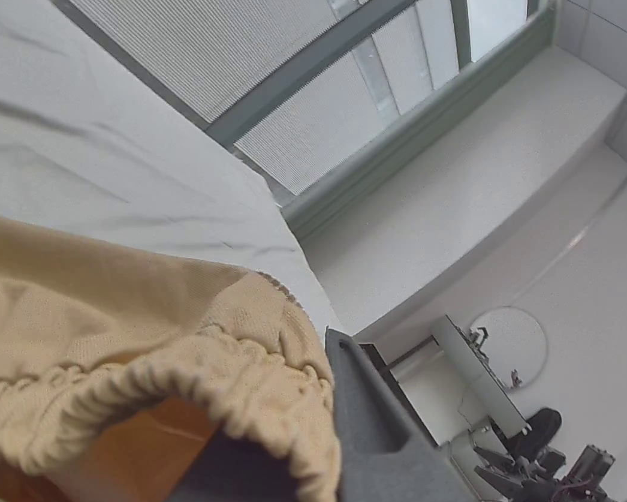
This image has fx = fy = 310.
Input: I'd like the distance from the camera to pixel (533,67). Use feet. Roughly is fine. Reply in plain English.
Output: In camera coordinates, pixel (533,67) has a depth of 6 feet.
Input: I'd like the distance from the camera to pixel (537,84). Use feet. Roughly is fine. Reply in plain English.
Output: In camera coordinates, pixel (537,84) has a depth of 6 feet.
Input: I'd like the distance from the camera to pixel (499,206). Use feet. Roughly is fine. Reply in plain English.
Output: In camera coordinates, pixel (499,206) has a depth of 6 feet.
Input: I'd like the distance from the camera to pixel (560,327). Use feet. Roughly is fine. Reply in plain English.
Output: In camera coordinates, pixel (560,327) has a depth of 7 feet.
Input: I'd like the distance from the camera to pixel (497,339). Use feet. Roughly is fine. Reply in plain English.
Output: In camera coordinates, pixel (497,339) has a depth of 8 feet.
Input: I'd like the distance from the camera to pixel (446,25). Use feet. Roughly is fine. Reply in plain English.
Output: In camera coordinates, pixel (446,25) has a depth of 5 feet.
